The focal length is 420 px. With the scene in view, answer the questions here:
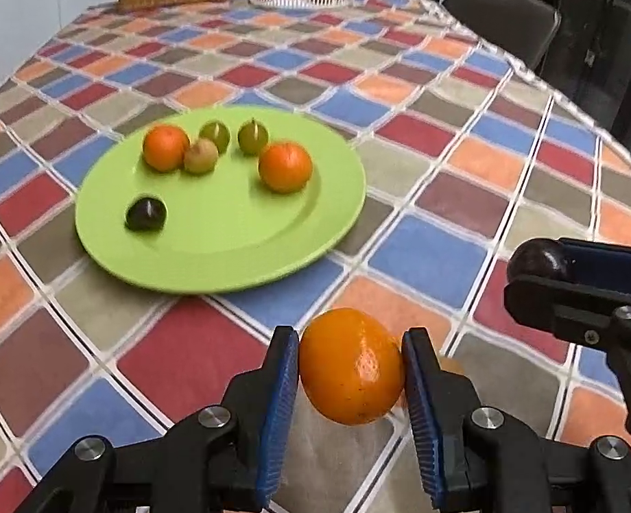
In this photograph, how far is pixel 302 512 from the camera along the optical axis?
168mm

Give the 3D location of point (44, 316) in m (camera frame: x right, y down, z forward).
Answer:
(-0.178, 0.041, 0.234)

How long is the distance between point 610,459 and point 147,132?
0.390 m

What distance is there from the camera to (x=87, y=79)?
0.498 metres

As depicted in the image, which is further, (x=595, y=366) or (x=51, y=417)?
(x=595, y=366)

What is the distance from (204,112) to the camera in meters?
0.375

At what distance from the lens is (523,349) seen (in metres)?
0.230

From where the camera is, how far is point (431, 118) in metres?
0.425

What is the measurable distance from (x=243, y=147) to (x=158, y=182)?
0.077 m

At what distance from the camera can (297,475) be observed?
0.181 m

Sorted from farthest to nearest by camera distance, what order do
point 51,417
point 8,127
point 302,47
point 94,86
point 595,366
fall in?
point 302,47
point 94,86
point 8,127
point 595,366
point 51,417

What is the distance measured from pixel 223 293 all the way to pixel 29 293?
145mm

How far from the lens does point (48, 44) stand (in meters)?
0.653

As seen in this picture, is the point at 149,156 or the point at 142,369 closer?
the point at 142,369

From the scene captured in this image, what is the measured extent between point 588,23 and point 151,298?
1883 millimetres

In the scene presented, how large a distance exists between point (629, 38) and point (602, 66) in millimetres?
197

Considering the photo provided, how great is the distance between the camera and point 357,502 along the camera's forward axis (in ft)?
0.564

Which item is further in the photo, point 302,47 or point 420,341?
point 302,47

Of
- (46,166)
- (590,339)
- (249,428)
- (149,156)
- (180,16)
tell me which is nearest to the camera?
(249,428)

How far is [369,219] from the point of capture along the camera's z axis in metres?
0.307

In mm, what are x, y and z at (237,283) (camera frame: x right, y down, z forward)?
(-44, 15, 235)

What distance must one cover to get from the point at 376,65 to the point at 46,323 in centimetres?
49.8

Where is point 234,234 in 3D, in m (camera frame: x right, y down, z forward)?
(-0.055, -0.015, 0.285)
